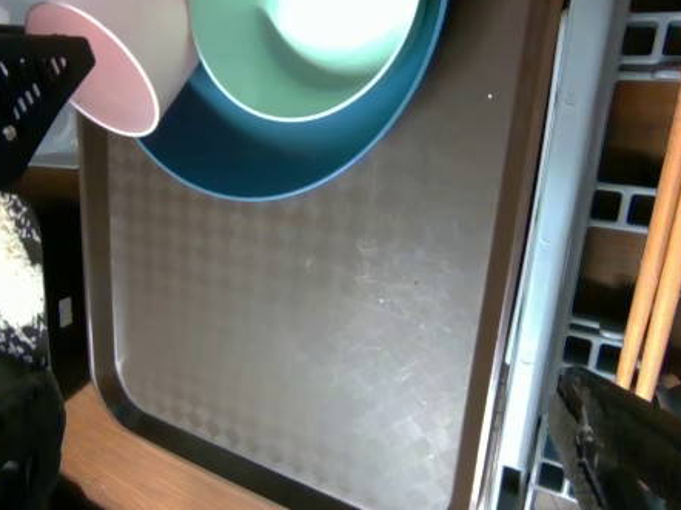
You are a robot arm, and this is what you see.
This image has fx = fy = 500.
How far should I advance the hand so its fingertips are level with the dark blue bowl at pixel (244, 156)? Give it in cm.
20.9 cm.
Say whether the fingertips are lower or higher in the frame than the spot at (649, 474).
Higher.
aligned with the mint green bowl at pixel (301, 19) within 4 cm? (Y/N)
N.
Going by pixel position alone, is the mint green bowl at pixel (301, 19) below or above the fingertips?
Above.
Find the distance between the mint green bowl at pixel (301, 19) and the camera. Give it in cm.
27.0 cm.
